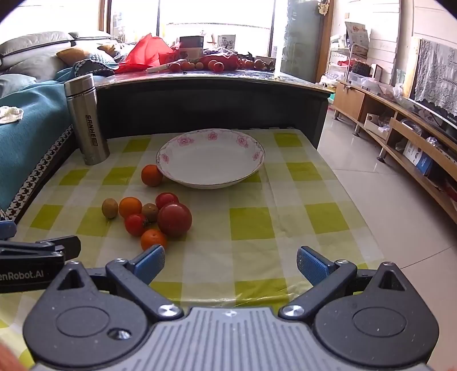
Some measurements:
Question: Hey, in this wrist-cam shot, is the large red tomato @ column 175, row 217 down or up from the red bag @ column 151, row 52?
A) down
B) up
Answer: A)

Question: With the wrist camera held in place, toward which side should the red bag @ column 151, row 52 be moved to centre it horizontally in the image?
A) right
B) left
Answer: A)

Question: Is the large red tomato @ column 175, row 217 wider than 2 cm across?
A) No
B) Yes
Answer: B)

